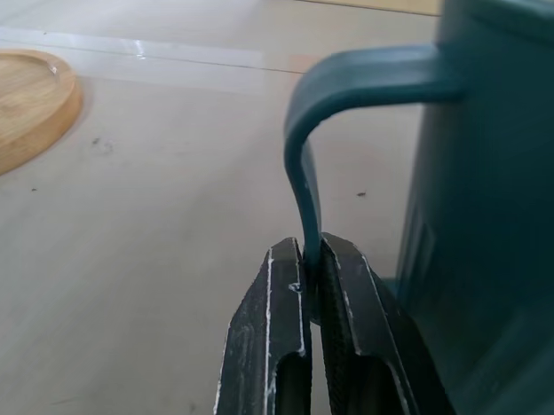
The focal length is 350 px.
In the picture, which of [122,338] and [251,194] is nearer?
[122,338]

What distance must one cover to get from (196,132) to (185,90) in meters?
0.045

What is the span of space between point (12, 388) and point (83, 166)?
104mm

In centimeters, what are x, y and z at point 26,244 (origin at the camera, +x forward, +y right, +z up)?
(13.8, -10.2, -1.5)

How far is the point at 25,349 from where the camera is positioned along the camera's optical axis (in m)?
0.109

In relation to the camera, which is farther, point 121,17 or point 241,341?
point 121,17

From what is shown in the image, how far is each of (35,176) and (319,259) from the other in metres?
0.156

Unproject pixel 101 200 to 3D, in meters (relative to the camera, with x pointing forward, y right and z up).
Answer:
(0.155, -0.079, 0.003)

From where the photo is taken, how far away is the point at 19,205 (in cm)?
15.4

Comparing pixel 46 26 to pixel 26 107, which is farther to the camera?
pixel 46 26

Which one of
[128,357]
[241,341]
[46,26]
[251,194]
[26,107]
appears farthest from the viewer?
[46,26]

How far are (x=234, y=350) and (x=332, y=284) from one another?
0.078 ft

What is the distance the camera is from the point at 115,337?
0.366 feet

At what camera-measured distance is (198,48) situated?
25.1cm

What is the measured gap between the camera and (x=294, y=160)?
73 mm

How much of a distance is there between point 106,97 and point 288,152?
18.6 centimetres

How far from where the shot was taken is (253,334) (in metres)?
0.061

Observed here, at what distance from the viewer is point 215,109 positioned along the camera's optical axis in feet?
0.654

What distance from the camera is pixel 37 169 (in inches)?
6.72

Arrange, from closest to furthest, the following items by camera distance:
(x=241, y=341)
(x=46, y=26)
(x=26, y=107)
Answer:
(x=241, y=341)
(x=26, y=107)
(x=46, y=26)

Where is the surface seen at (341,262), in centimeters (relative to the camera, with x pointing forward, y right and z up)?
(7.6, 1.4, -1.2)

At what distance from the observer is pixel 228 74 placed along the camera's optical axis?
8.88 inches

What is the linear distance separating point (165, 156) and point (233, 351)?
0.132 m
